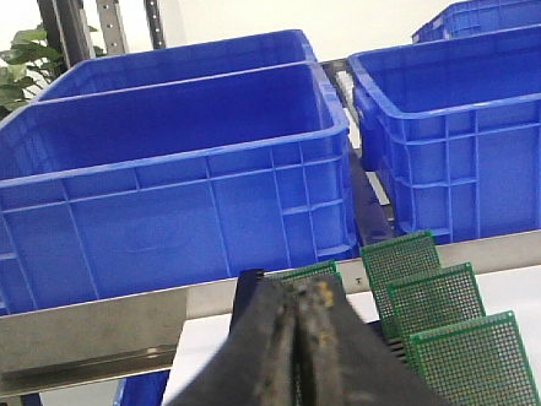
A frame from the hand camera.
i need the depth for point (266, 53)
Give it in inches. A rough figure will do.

The camera is 45 in from point (266, 53).

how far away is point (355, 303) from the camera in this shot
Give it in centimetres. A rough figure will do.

Estimated at 60 cm.

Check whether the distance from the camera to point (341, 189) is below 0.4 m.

no

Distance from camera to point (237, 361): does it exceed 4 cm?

yes

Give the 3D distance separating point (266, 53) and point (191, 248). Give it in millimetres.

Somewhere around 605 mm.

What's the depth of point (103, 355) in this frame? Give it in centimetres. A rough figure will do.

67 cm or so.

